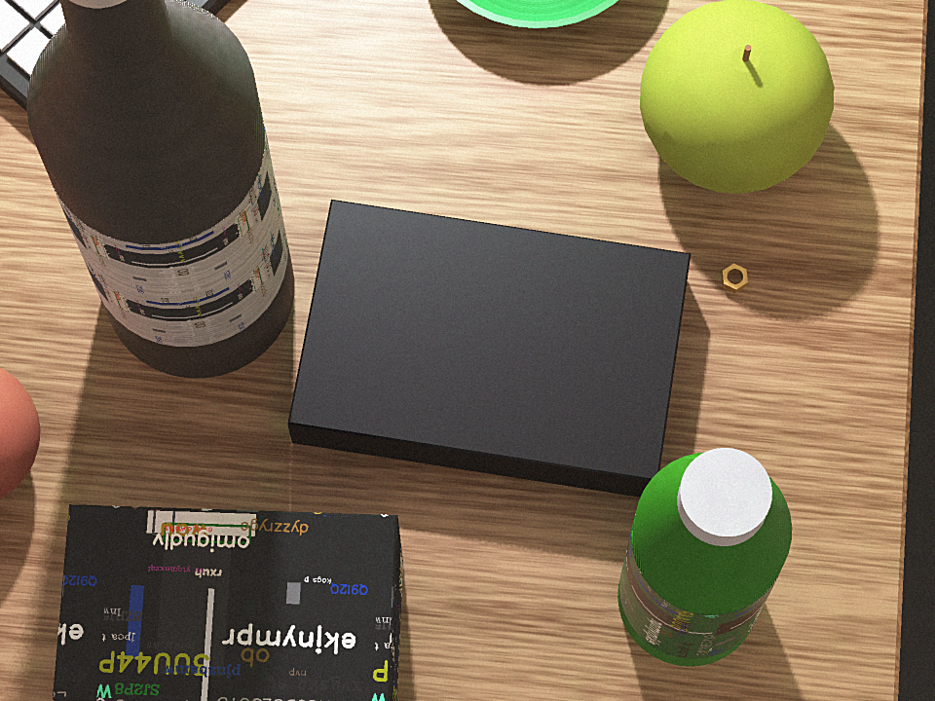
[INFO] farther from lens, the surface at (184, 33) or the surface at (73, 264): surface at (73, 264)
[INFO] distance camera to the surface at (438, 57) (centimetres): 104.2
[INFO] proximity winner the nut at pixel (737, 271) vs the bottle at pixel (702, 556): bottle
